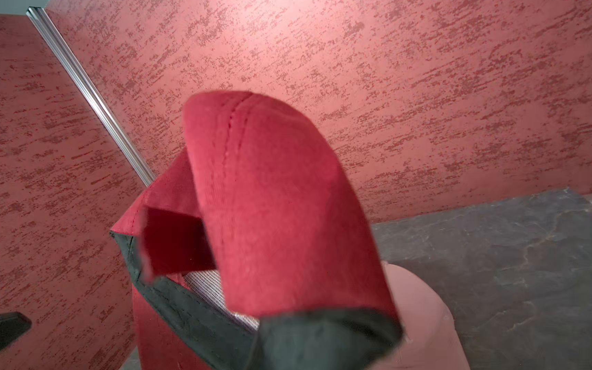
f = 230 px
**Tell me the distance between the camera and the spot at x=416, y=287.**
~398mm

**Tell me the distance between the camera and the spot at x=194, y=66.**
~606mm

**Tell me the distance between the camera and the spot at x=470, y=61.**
~448mm

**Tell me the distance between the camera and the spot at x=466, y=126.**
~502mm

